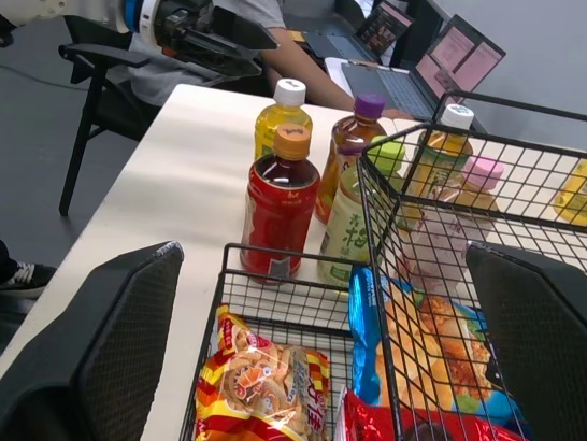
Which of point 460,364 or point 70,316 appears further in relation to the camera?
point 460,364

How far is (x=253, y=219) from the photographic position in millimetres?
363

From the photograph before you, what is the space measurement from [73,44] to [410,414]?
1.10m

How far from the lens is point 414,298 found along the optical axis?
29.8cm

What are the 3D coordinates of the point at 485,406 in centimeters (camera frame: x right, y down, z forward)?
(11.5, 11.1, 25.2)

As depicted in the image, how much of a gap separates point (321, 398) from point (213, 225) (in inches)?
9.05

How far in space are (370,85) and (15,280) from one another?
1110 mm

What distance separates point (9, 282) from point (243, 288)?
102.7 cm

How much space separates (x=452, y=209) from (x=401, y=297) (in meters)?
0.07

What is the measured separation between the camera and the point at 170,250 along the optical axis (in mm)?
93

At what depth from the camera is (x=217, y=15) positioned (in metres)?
0.40

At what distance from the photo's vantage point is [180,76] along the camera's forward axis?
110.8cm

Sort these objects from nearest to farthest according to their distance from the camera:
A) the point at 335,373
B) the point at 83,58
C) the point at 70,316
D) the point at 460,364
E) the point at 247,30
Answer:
the point at 70,316, the point at 460,364, the point at 335,373, the point at 247,30, the point at 83,58

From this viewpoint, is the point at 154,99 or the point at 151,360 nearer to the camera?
the point at 151,360

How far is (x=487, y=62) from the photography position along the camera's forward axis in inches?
40.27

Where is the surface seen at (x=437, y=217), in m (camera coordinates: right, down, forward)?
(0.116, -0.002, 0.339)

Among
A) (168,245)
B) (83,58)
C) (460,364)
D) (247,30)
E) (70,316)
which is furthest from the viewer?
(83,58)

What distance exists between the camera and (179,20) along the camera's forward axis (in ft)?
1.16

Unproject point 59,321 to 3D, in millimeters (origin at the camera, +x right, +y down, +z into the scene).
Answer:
(-36, 15, 64)

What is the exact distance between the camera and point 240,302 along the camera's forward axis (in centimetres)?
37.7

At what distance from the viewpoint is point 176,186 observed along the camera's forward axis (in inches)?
19.61

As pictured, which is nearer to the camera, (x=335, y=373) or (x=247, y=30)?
(x=335, y=373)

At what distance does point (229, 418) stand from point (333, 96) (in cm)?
89.3
